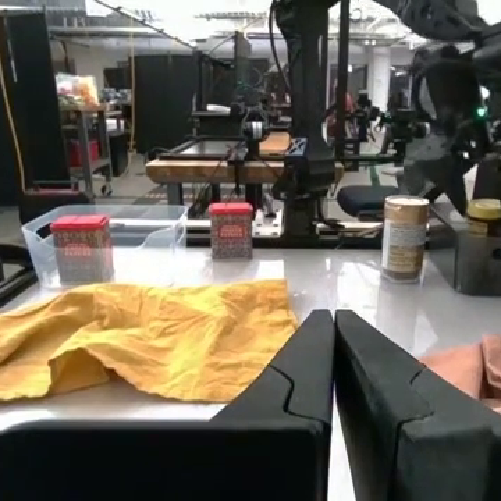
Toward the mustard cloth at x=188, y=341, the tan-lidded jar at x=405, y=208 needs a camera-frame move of 25.3 cm to the left, 14.9 cm down and 13.9 cm back.
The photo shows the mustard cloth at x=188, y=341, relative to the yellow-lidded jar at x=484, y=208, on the left.
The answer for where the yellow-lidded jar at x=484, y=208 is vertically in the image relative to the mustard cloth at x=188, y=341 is up.
